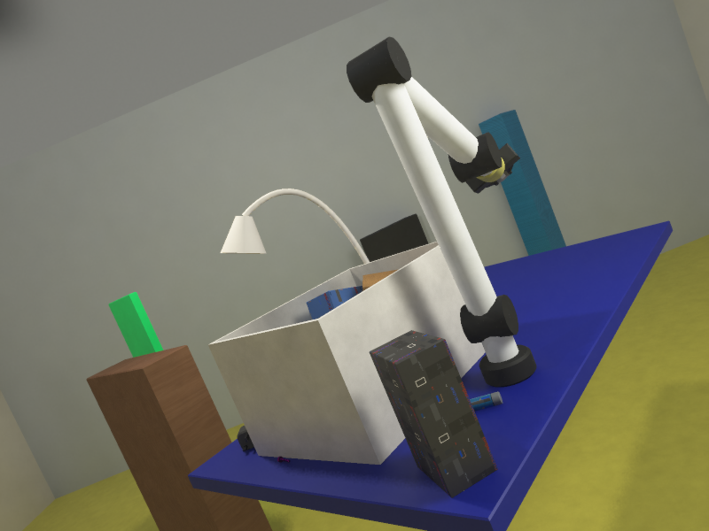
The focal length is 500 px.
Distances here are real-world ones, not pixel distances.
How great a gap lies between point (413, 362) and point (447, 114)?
1.360 feet

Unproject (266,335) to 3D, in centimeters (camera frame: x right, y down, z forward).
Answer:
(-13.3, 10.7, 75.9)

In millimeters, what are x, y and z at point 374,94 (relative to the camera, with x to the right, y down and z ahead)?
(28, -242, 708)

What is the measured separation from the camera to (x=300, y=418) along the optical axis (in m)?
0.776

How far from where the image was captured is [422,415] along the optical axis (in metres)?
0.549

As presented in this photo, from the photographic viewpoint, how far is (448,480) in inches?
21.90

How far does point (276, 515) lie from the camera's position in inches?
93.78

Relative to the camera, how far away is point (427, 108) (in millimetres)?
747

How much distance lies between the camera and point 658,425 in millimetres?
1893

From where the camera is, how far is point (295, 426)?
792 mm

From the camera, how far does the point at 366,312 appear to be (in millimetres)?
740

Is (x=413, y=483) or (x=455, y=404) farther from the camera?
(x=413, y=483)

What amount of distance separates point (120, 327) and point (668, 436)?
93.27 inches

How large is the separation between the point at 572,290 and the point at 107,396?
5.736 feet

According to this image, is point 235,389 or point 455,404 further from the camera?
point 235,389

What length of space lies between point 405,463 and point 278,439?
0.846 feet

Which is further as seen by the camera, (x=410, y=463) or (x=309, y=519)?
(x=309, y=519)

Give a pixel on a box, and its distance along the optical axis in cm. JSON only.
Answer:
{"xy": [434, 411], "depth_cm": 55.3}
